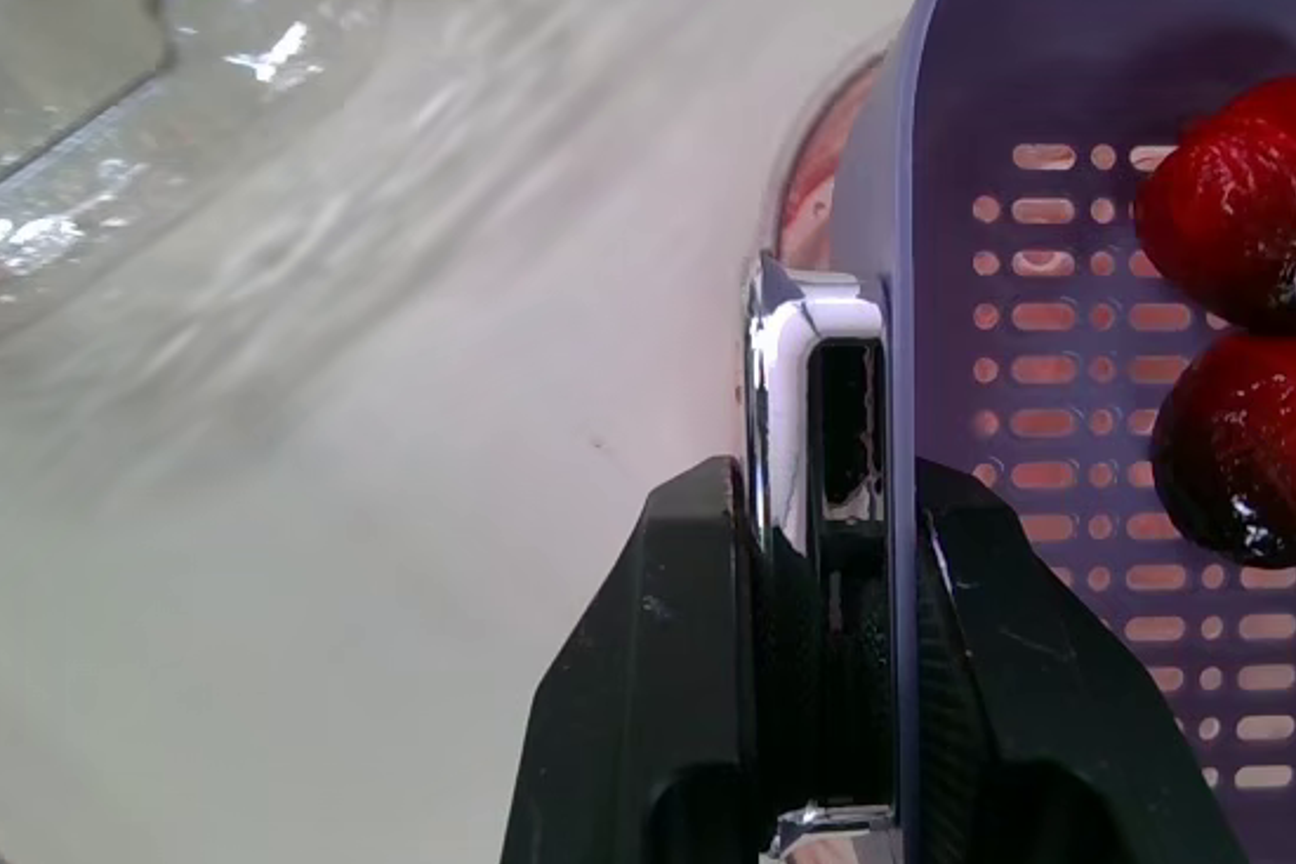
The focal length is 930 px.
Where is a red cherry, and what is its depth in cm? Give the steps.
Location: (1283, 448)
Opposite edges: (1279, 567), (1293, 339)
Apparent size = √((1293 − 1279)² + (567 − 339)²) = 228 px
True size ≈ 2.9 cm
Distance from the camera = focal length × true size ÷ apparent size = 930 × 2.9 ÷ 228 = 11.8 cm
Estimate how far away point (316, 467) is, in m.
0.20
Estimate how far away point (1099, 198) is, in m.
0.14
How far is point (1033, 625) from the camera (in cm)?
6.5
